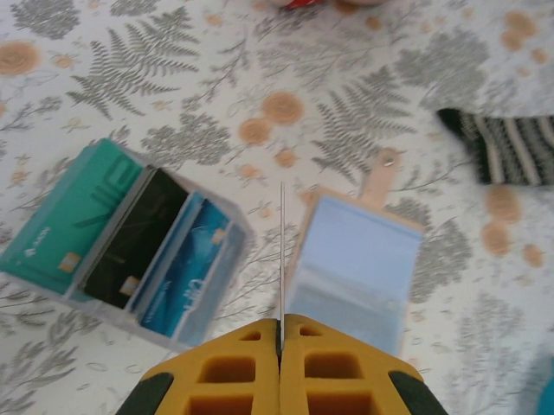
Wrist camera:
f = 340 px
[request] Could a parallel gripper set to 40 mm close around the thin dark credit card near 116,274? Write 1 for yes and 0 for no.
[reply] 1
[request] Can you tell how far the sock is from the camera? Roughly is fine.
[reply] 348 mm
[request] Could you tell me how long the thin dark credit card near 116,274 is in the real world? Roughly is fine.
[reply] 86 mm
